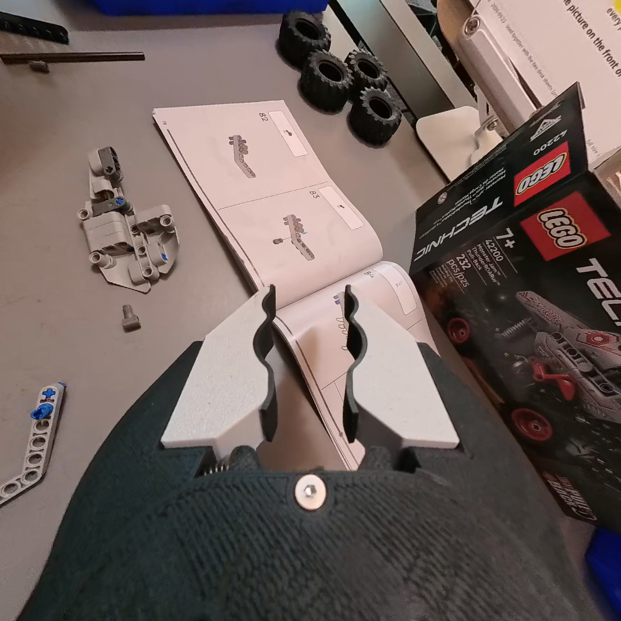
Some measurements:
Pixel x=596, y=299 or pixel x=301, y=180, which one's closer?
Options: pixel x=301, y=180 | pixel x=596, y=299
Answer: pixel x=596, y=299
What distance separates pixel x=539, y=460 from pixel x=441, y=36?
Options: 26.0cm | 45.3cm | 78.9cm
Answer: 78.9cm
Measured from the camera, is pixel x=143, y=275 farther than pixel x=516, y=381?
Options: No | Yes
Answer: No
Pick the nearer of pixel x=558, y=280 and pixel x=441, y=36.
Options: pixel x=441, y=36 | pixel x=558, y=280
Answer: pixel x=558, y=280
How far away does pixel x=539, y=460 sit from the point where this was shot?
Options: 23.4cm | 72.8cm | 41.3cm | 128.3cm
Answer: 23.4cm
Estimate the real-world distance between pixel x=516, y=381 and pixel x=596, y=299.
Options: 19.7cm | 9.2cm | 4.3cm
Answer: 9.2cm
